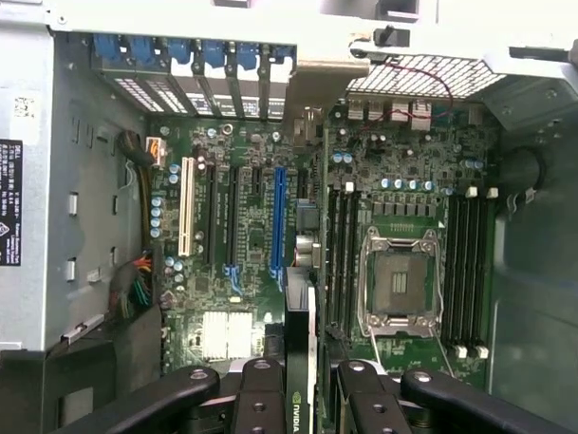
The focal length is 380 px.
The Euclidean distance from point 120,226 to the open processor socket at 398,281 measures 0.247 metres.
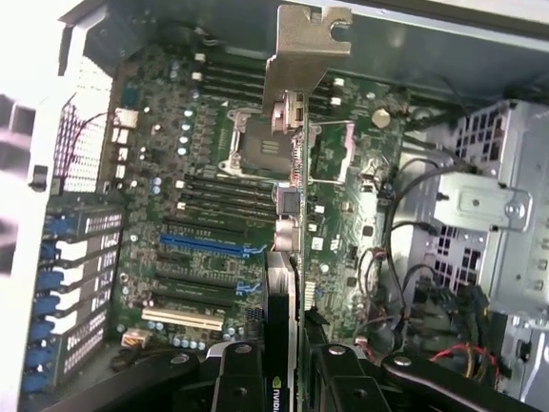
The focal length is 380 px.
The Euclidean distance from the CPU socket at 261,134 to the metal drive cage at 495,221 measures 0.240 metres.
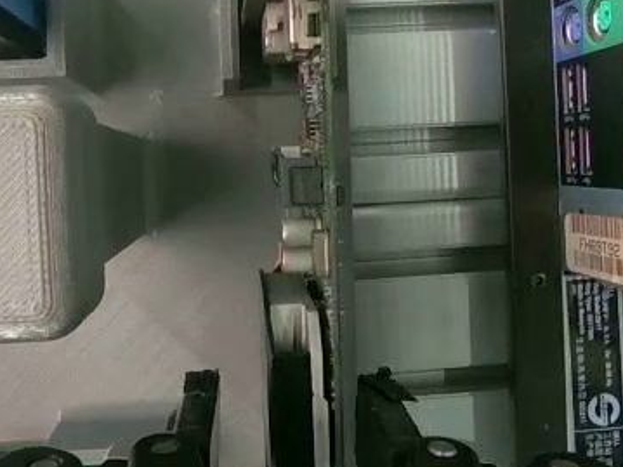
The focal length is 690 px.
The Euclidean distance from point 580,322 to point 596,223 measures 0.038 metres.
